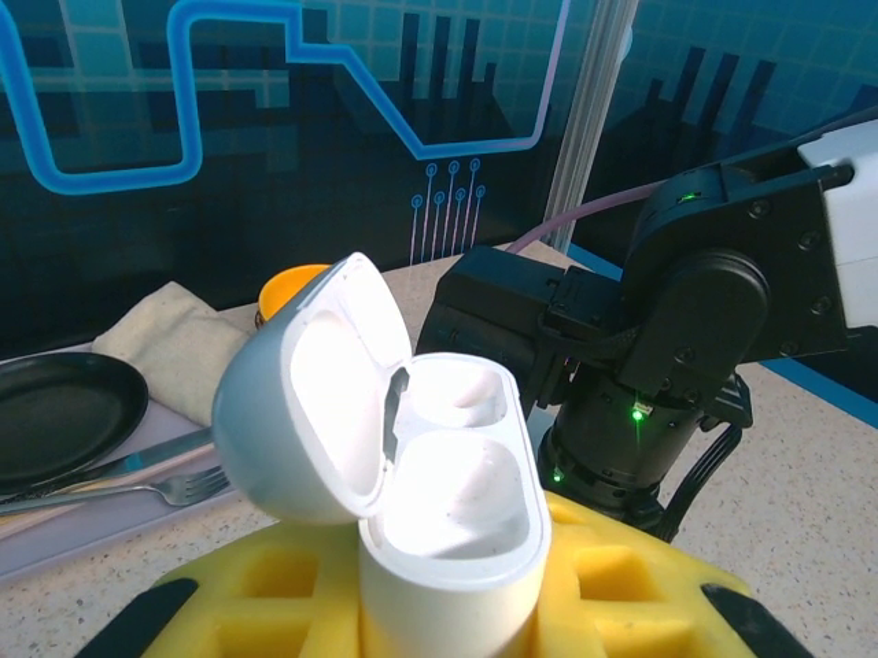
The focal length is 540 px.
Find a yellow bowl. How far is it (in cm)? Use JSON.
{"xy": [288, 281], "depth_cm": 49.4}
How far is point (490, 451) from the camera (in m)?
0.072
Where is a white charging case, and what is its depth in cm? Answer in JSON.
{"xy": [441, 487], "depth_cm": 7.0}
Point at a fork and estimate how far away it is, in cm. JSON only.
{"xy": [181, 490], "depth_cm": 37.1}
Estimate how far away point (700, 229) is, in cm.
16.9
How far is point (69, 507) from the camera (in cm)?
35.0
